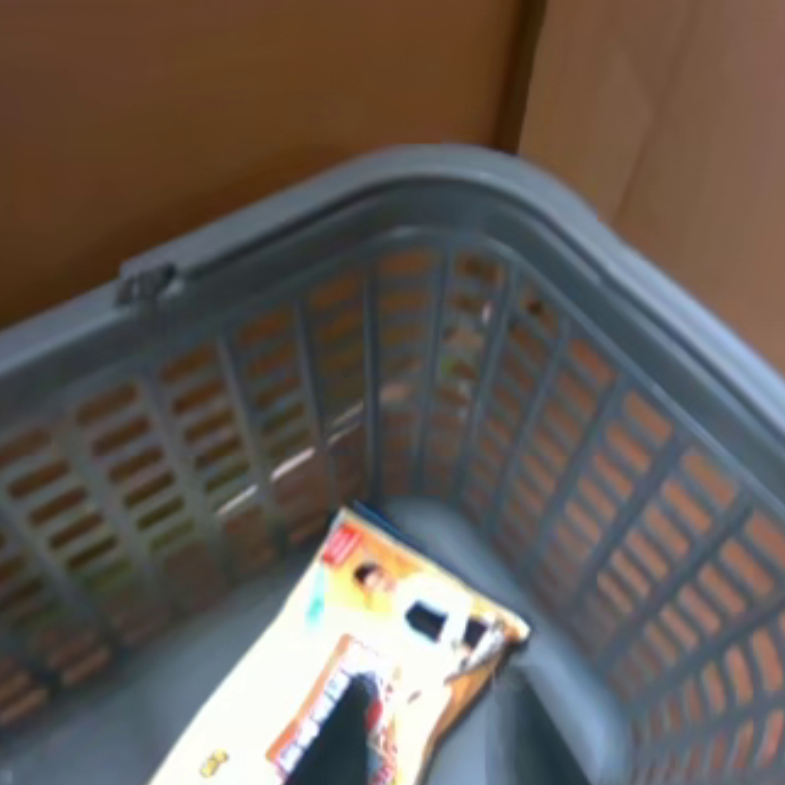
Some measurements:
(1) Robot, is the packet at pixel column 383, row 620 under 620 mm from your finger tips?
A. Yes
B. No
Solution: A
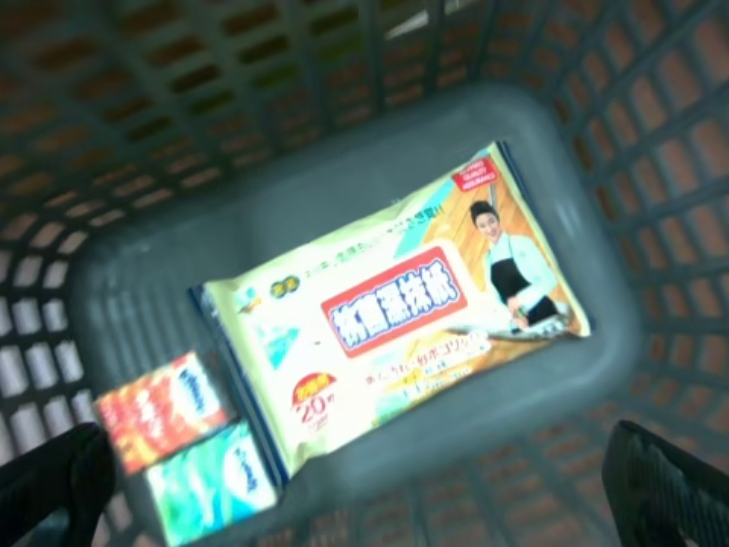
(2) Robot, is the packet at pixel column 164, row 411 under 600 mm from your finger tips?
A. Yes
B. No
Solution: A
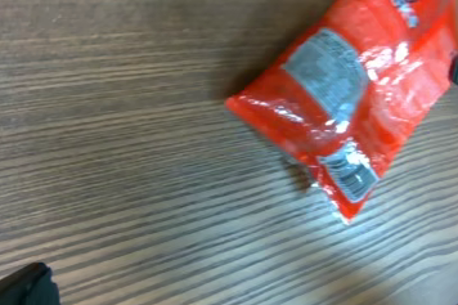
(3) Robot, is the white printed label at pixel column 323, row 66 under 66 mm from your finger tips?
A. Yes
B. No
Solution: B
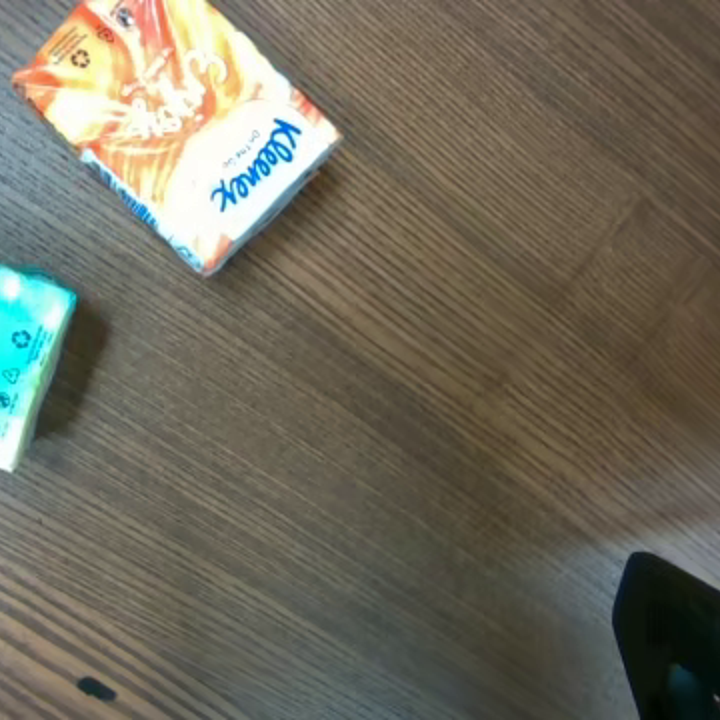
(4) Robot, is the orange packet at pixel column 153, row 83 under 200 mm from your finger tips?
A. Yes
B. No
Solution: A
